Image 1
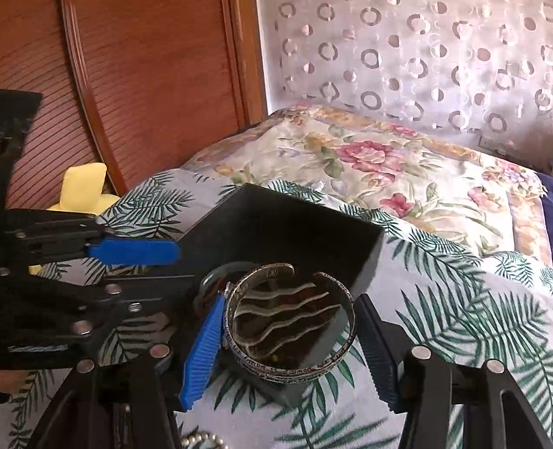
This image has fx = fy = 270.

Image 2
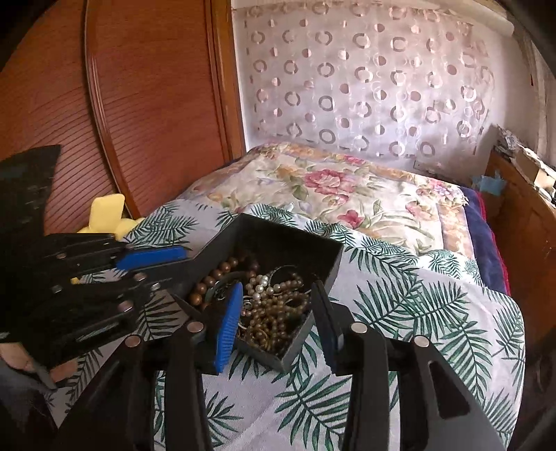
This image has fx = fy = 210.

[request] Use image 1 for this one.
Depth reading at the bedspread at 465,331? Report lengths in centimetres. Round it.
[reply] Its depth is about 16 cm.
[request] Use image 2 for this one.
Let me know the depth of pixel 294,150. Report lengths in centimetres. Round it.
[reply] Roughly 126 cm.
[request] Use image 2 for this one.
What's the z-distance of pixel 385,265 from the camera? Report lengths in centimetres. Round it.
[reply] Somewhere near 24 cm.
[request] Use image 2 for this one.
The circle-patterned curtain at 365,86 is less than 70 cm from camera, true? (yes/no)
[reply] no
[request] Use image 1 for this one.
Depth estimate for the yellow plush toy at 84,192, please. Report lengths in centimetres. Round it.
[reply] 50 cm, roughly.
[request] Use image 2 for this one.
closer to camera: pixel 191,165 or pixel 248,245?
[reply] Pixel 248,245 is nearer.
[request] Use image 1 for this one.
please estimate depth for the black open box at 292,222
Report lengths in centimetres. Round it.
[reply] Maybe 22 cm.
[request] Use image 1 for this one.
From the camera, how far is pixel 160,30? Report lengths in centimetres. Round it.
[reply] Looks like 71 cm.
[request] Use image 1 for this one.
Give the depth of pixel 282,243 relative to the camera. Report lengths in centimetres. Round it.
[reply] 23 cm or so.
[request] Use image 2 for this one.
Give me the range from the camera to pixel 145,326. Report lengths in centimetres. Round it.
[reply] Around 20 cm.
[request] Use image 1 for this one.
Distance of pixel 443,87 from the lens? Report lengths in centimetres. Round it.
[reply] Pixel 443,87 sits about 135 cm away.
